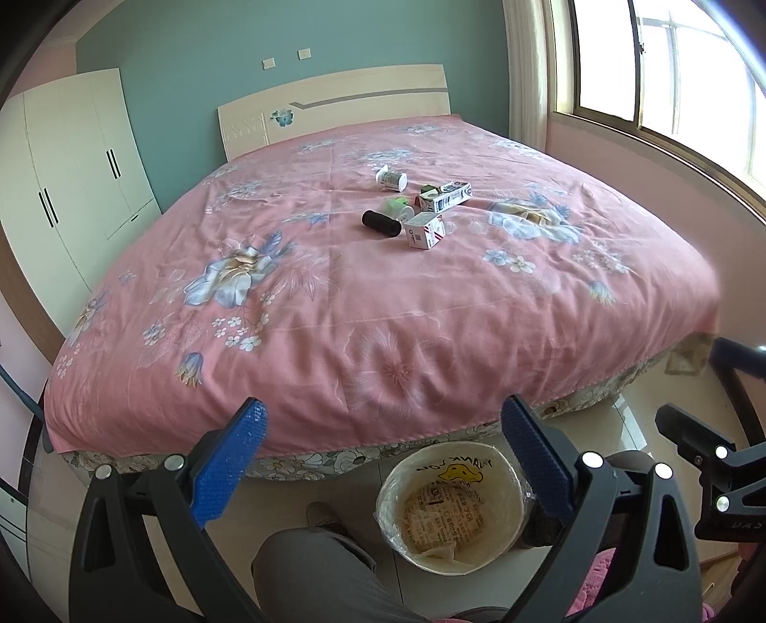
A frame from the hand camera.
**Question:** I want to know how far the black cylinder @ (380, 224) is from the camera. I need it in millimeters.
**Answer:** 538

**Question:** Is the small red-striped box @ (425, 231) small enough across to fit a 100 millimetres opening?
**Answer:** Yes.

